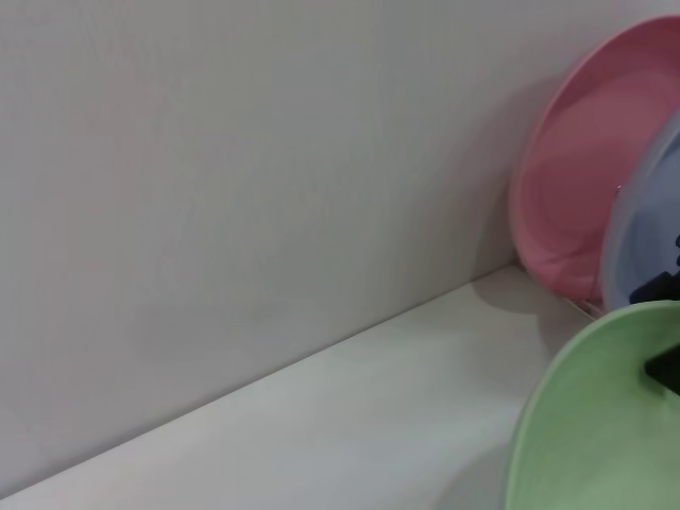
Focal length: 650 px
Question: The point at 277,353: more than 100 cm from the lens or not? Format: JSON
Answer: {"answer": false}

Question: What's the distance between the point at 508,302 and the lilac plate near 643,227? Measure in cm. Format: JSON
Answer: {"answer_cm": 13.1}

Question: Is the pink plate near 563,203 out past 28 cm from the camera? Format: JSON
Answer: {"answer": true}

